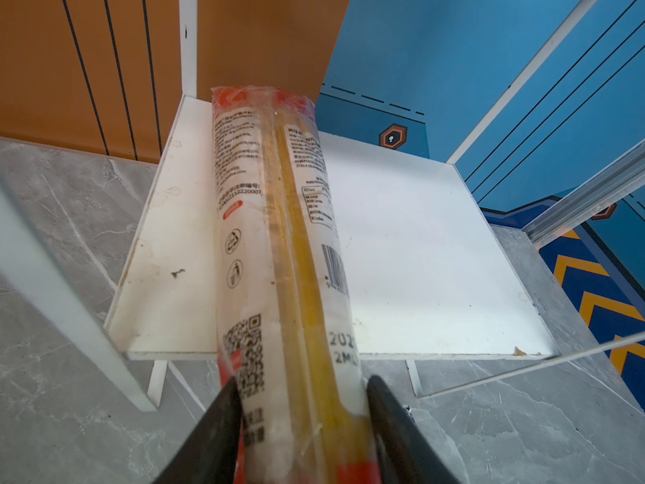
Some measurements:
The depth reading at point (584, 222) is 60 centimeters.
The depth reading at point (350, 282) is 18 centimeters.
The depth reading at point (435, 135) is 44 centimeters.
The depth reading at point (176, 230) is 15 centimeters.
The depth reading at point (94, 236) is 29 centimeters.
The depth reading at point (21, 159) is 30 centimeters.
